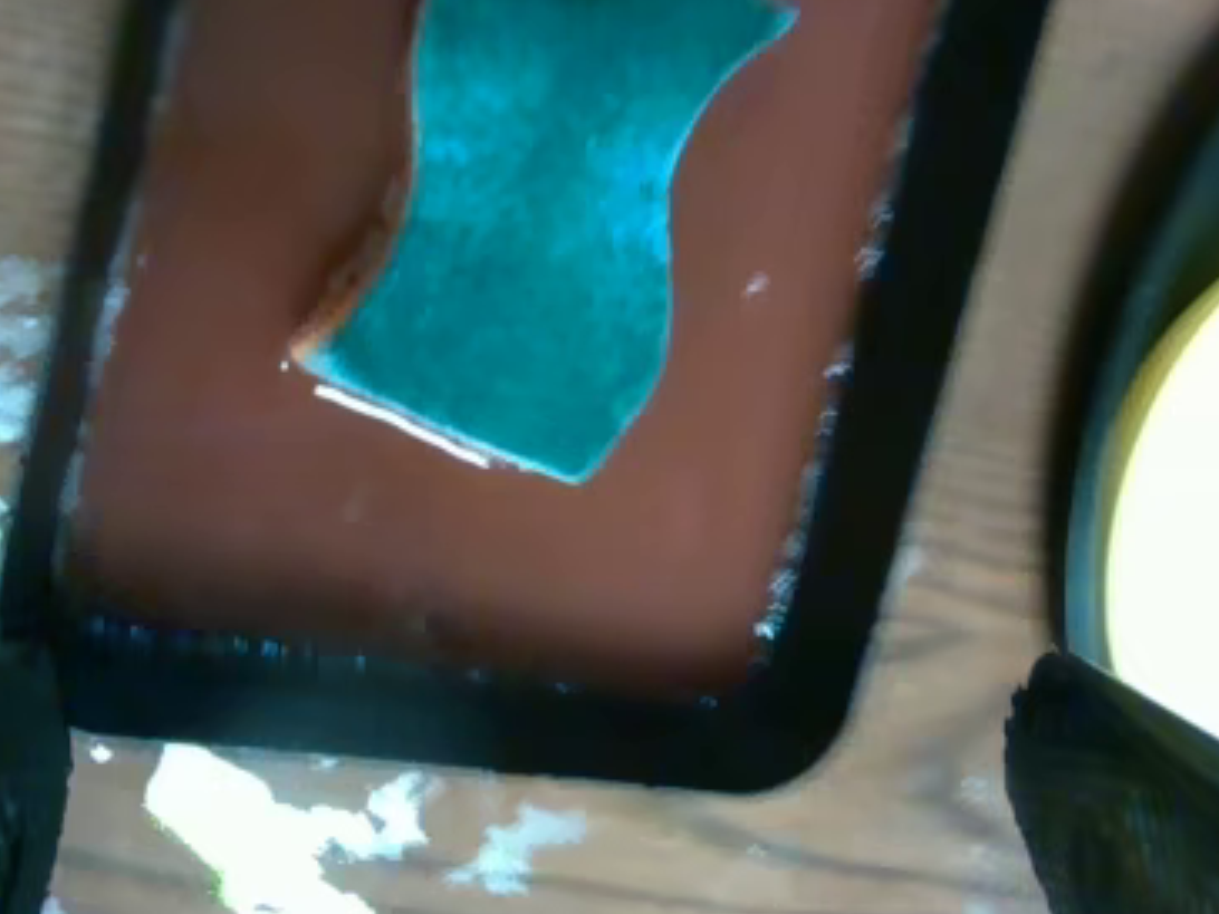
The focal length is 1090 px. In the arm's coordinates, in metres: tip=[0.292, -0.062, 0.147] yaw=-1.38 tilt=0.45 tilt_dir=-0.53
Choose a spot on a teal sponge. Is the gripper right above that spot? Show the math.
Teal sponge: at (594, 18)
Spot straight below the gripper: (327, 389)
Offset right in the image: about 0.053 m
Offset up in the image: about 0.079 m
Image right, in the arm's axes = (cos(yaw), sin(yaw)) = (cos(-1.38), sin(-1.38)) = (0.190, -0.982)
Image up, in the arm's axes = (-sin(yaw), cos(yaw)) = (0.982, 0.190)
Move = offset right * image right + offset up * image up = 0.053 * (0.190, -0.982) + 0.079 * (0.982, 0.190) = (0.088, -0.037) m
Target = tip + move = (0.292, -0.062) + (0.088, -0.037) = (0.380, -0.099) m
Distance to move = sqrt(0.088^2 + (-0.037)^2) = 0.095 m
Lined up (within 0.02 m)? 0.095 >= 0.02, so no
